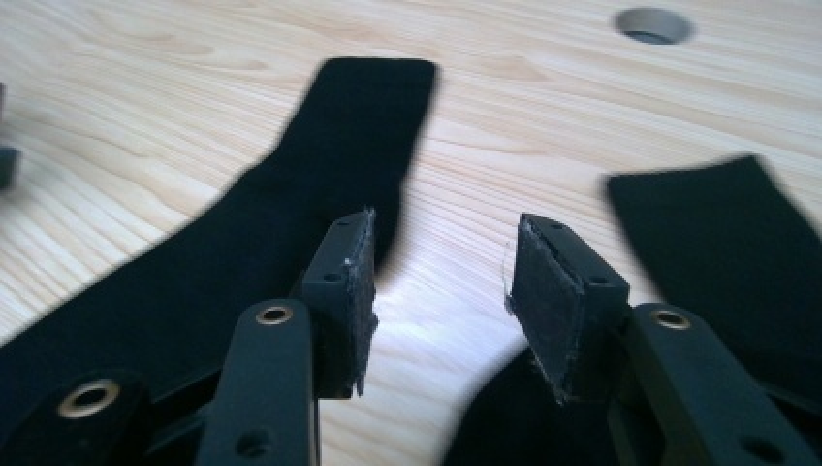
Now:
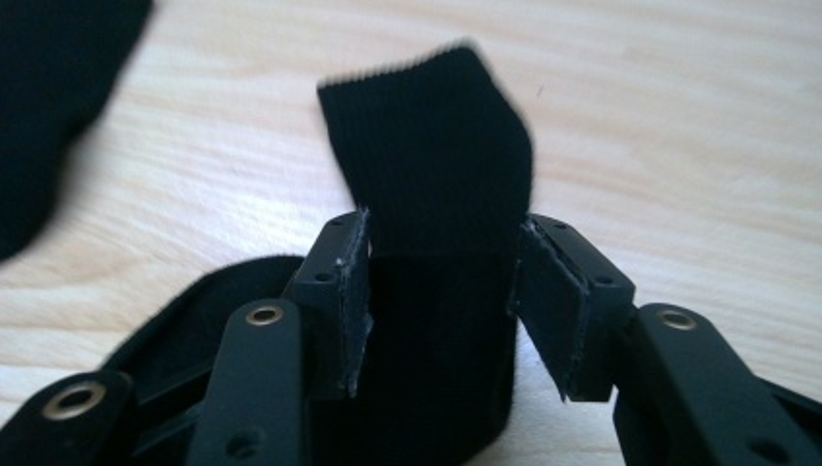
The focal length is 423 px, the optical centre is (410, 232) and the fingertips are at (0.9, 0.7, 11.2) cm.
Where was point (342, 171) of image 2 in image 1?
[638, 257]
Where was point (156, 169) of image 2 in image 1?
[463, 229]
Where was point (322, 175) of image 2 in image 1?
[614, 258]
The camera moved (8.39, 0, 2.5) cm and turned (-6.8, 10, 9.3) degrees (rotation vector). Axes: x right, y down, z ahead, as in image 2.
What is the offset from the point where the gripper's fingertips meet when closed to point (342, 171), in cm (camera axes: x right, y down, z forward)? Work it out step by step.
Same point in image 1: (638, 257)
Lens distortion: small
Without the rotation = (638, 257) rotated by (6.8, -10, -9.3) degrees = (548, 178)
Disparity in x = 548 - 342 = 206 px
Pixels from centre = 548 - 410 = 138 px
Depth = (focal length * move right - pixels from centre * move ahead) / disparity = (423 * 8.39 - 138 * 2.5) / 206 = (3548.97 - 345) / 206 = 3203.97 / 206 = 15.6 cm
Right of the camera = (x - centre x) * depth / focal length = (342 - 410) * 15.6 / 423 = -2.5 cm
Down from the camera = (y - centre y) * depth / focal length = (171 - 232) * 15.6 / 423 = -2.2 cm
From the fingertips = (right, down, depth) - fingertips = (-2.5, -2.2, 15.6) - (0.9, 0.7, 11.2) = (-3.4, -2.9, 4.4) cm
If I closed now, would that point be between the fingertips? no
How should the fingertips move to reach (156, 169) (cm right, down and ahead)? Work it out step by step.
Same point in image 1: (463, 229)
Lens distortion: small
Without the rotation = (463, 229) rotated by (6.8, -10, -9.3) degrees = (384, 176)
Disparity in x = 384 - 156 = 228 px
Pixels from centre = 384 - 410 = -26 px
Depth = (focal length * move right - pixels from centre * move ahead) / disparity = (423 * 8.39 - (-26) * 2.5) / 228 = (3548.97 - (-65)) / 228 = 3613.97 / 228 = 15.9 cm
Right of the camera = (x - centre x) * depth / focal length = (156 - 410) * 15.9 / 423 = -9.5 cm
Down from the camera = (y - centre y) * depth / focal length = (169 - 232) * 15.9 / 423 = -2.4 cm
From the fingertips = (right, down, depth) - fingertips = (-9.5, -2.4, 15.9) - (0.9, 0.7, 11.2) = (-10.4, -3.1, 4.7) cm
If I closed now, would that point be between the fingertips? no
